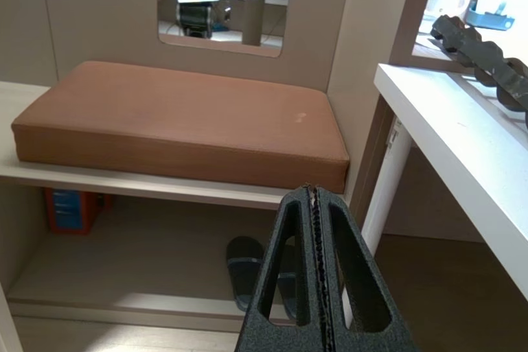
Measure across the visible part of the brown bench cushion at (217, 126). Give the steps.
True size: about 64.7 cm
Opposite edges: (27, 107), (341, 140)
Size in pixels = sqrt((341 - 27)^2 + (140 - 107)^2) = 316 px
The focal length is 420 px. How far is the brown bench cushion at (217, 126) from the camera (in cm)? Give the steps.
Depth = focal length * true size / size in pixels = 420 * 64.7 / 316 = 86.0 cm
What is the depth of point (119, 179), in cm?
83.0
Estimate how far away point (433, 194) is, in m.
1.385
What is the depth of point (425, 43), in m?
0.712
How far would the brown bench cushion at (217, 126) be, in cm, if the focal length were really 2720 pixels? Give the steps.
Depth = focal length * true size / size in pixels = 2720 * 64.7 / 316 = 556.9 cm
